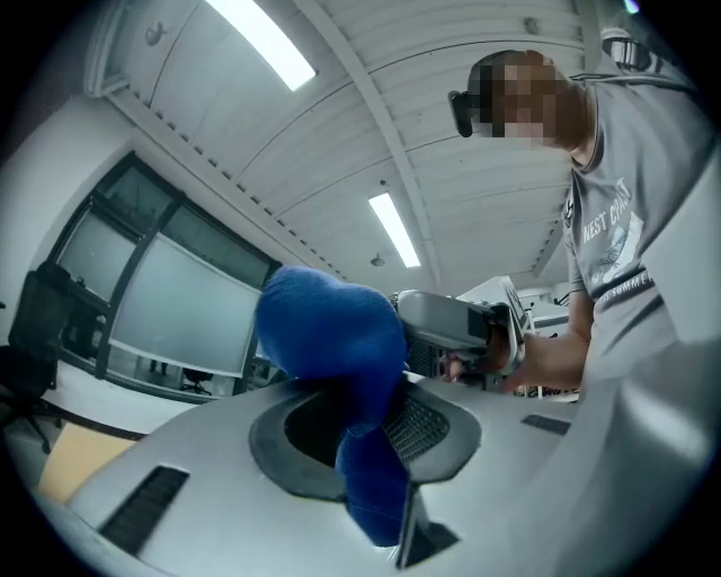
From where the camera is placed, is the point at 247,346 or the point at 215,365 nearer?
the point at 215,365

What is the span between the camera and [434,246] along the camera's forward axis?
221.7 cm

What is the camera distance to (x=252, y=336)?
83.54 inches

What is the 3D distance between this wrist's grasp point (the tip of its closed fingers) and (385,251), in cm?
268.2

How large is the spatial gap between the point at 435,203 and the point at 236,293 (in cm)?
281.4

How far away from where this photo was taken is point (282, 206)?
201.5 centimetres

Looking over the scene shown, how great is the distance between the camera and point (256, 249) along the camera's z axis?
2.367 m

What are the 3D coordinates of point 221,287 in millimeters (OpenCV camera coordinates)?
(-1865, -2, 1864)

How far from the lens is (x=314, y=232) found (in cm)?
243.8

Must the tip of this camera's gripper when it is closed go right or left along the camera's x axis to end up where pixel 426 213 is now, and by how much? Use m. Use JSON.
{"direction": "right", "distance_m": 0.764}

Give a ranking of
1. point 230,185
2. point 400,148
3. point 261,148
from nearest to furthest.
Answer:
point 400,148 → point 261,148 → point 230,185

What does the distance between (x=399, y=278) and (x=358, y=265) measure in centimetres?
90.4

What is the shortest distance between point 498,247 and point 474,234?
55.4 cm

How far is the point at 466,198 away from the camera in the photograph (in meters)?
1.618

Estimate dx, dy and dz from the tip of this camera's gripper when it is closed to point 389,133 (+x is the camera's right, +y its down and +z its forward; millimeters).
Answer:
(188, -1225, 910)

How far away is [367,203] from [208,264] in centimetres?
214.8

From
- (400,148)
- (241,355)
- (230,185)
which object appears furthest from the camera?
(241,355)

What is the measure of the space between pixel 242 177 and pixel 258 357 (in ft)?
7.886

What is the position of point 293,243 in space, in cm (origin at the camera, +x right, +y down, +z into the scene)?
(-109.5, -69.4, 251.9)

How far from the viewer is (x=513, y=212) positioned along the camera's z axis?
1.601 m

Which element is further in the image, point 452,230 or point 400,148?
point 452,230

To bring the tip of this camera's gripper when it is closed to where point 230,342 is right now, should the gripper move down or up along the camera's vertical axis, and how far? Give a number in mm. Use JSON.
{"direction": "down", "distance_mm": 660}

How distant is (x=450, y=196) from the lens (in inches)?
64.80

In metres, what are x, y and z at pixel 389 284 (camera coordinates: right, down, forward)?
(0.571, -0.078, 3.705)

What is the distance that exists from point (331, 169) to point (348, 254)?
1.472 metres

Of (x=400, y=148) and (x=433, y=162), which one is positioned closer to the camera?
(x=400, y=148)

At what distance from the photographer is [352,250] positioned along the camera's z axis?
2.763m
